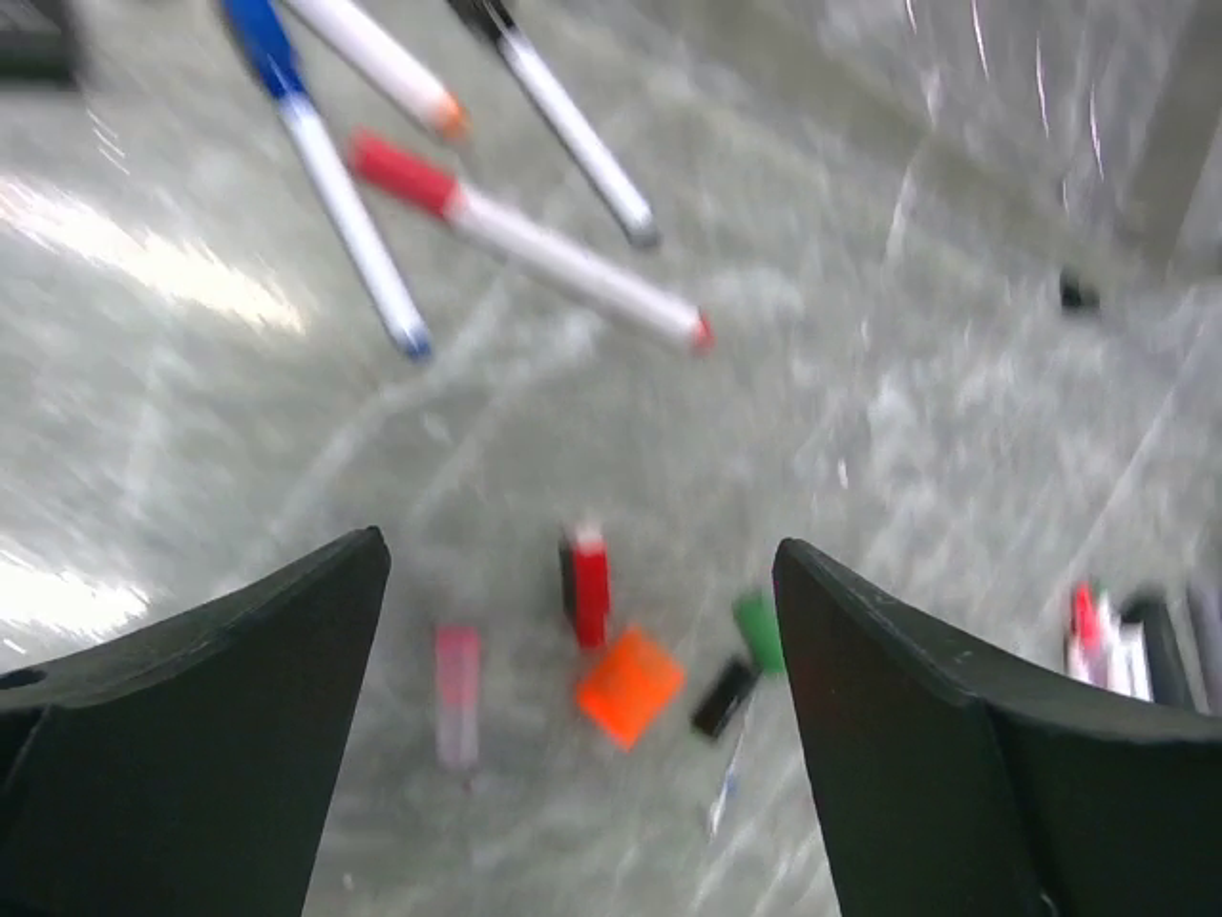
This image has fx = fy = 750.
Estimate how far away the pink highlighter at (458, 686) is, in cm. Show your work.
Physical size ≈ 4.6 cm
Endpoints: (458, 625), (458, 768)
Size in the image = 768 − 625 = 143 px
Distance = focal length × physical size ÷ size in the image = 750 × 4.6 ÷ 143 = 24.1 cm
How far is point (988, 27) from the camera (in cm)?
31.3
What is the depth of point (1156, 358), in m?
0.37
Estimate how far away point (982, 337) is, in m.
0.32
